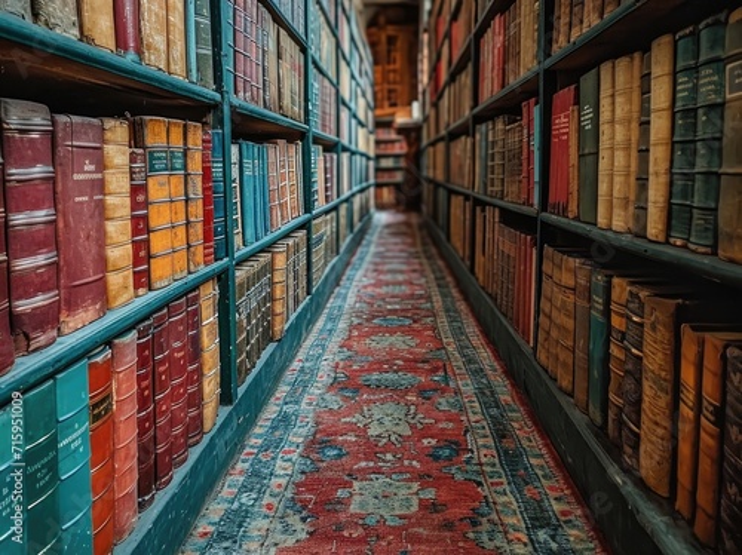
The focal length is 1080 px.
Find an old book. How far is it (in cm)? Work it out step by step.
Location: (683, 137)
Endpoints: (678, 245), (687, 27)
Apparent size = √((687 - 678)² + (245 - 27)²) = 218 px
True size ≈ 26.3 cm
Distance from the camera = focal length × true size / apparent size = 1080 × 26.3 / 218 = 130.3 cm
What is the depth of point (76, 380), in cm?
117.1
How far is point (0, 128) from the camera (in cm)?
107.3
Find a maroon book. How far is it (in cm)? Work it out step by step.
Location: (79, 220)
Endpoints: (77, 116), (80, 327)
Apparent size = √((80 - 77)² + (327 - 116)²) = 211 px
True size ≈ 23.6 cm
Distance from the camera = focal length × true size / apparent size = 1080 × 23.6 / 211 = 120.8 cm
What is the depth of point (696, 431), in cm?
125.6
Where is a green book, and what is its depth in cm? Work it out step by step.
Location: (588, 146)
Endpoints: (588, 223), (589, 71)
Apparent size = √((589 - 588)² + (223 - 71)²) = 152 px
True size ≈ 23.6 cm
Distance from the camera = focal length × true size / apparent size = 1080 × 23.6 / 152 = 167.7 cm
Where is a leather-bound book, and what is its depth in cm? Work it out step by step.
Location: (710, 134)
Endpoints: (704, 253), (716, 15)
Apparent size = √((716 - 704)² + (253 - 15)²) = 238 px
True size ≈ 27.2 cm
Distance from the camera = focal length × true size / apparent size = 1080 × 27.2 / 238 = 123.4 cm
